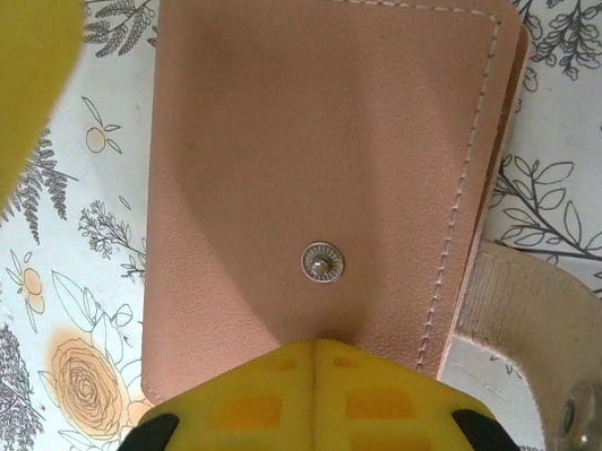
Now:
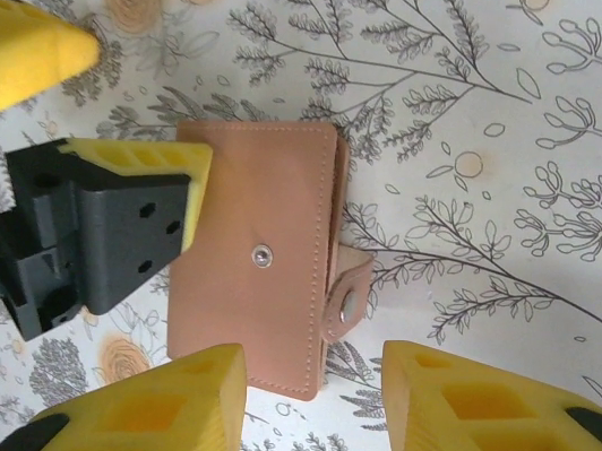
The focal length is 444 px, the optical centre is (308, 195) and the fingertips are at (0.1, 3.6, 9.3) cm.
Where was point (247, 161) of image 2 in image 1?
[301, 61]
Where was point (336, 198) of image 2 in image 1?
[497, 148]
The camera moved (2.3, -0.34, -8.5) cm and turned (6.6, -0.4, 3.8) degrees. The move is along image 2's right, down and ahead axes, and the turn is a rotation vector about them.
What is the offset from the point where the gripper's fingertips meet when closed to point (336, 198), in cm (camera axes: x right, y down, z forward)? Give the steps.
Same point in image 1: (497, 148)
Lens distortion: small
With the camera's turn undone = (497, 148) rotated by (-6.6, 0.4, -3.8) degrees = (497, 187)
Disparity in x = 497 - 336 = 161 px
Pixels from centre = 497 - 308 = 189 px
Depth = (focal length · move right - pixels from centre · move ahead) / disparity = (444 · 2.3 - 189 · (-8.5)) / 161 = (1021.2 - (-1606.5)) / 161 = 2627.7 / 161 = 16.3 cm
Right of the camera = (x - centre x) · depth / focal length = (336 - 308) · 16.3 / 444 = 1.0 cm
Down from the camera = (y - centre y) · depth / focal length = (198 - 195) · 16.3 / 444 = 0.1 cm
From the fingertips = (right, down, depth) - fingertips = (1.0, 0.1, 16.3) - (0.1, 3.6, 9.3) = (0.9, -3.5, 7.0) cm
Between the fingers? no
